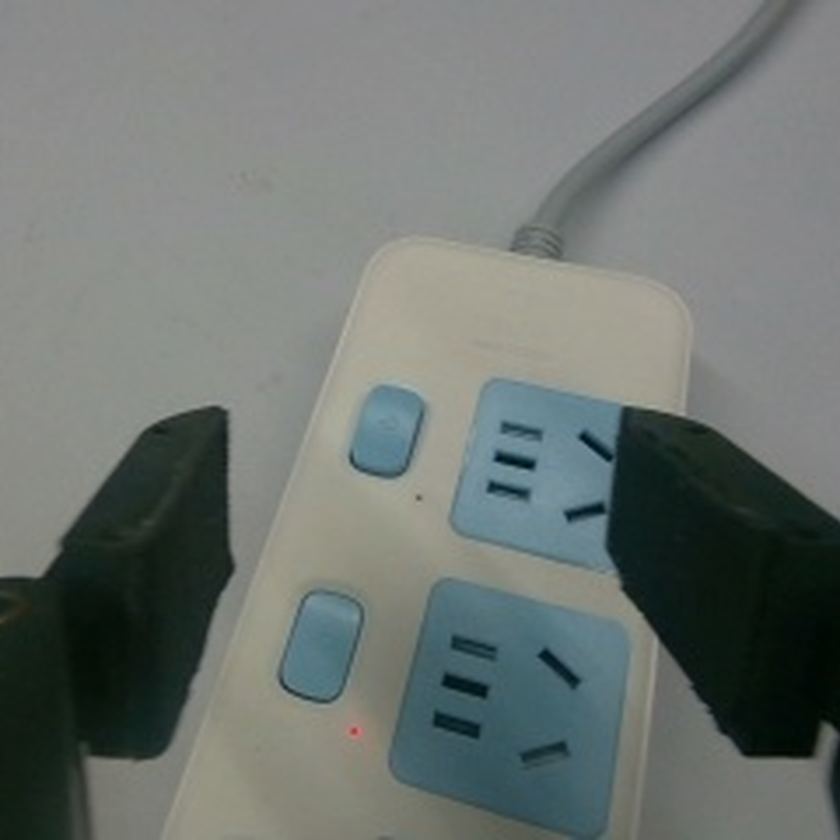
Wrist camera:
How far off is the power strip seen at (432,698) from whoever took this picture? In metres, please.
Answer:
Estimated at 0.125 metres.
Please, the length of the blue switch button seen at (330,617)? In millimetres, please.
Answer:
It's 17 millimetres long.
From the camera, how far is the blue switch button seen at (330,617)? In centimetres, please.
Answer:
Looks like 13.2 centimetres.
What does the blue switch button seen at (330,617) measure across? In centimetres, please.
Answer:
It measures about 1.1 centimetres.
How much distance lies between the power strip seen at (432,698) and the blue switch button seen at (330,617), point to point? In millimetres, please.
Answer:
Looks like 22 millimetres.
